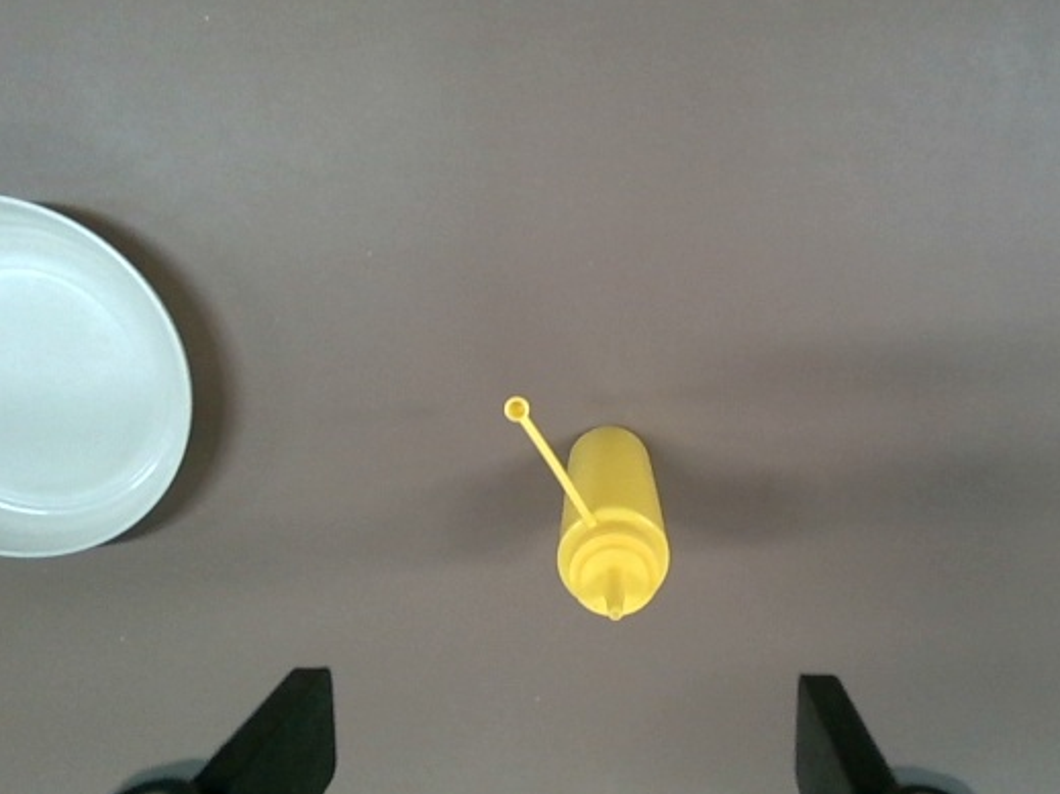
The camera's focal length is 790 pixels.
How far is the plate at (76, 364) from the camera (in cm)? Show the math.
Real size ≈ 18.2 cm
Edges: (78, 225), (78, 550)
Size in the image = 550 − 225 = 325 px
Distance = focal length × real size ÷ size in the image = 790 × 18.2 ÷ 325 = 44.2 cm
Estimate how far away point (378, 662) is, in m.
0.491
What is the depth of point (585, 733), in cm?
50.8
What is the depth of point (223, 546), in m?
0.471
